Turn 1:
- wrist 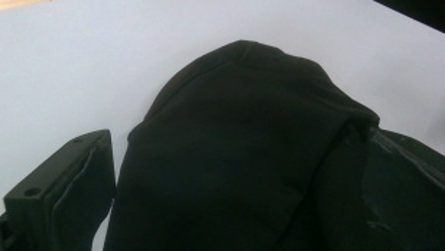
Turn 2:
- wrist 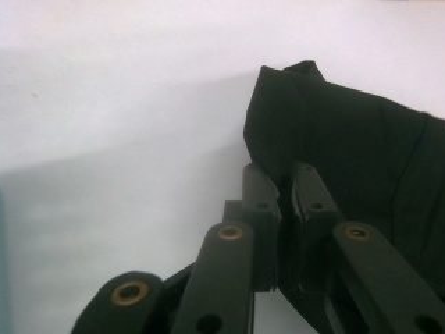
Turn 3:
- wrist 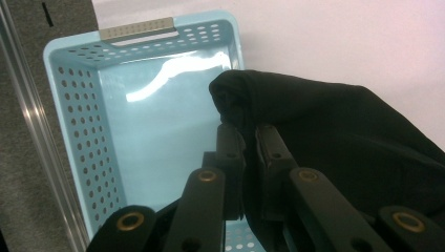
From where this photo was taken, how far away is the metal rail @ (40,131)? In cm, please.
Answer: 100.5
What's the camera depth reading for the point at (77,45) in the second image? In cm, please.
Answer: 19.4
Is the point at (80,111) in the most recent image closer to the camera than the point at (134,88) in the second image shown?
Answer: nope
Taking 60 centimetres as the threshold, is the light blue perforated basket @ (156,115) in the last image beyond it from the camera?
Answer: nope
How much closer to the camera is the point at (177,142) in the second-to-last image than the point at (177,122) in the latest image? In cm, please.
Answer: 14.4
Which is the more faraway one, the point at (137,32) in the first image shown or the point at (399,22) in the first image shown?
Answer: point at (399,22) in the first image shown
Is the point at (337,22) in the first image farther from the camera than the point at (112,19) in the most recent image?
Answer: yep
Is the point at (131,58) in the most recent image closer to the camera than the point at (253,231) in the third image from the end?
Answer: nope
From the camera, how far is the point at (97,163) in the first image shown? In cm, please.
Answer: 8.1
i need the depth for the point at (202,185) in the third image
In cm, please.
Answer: 6.7
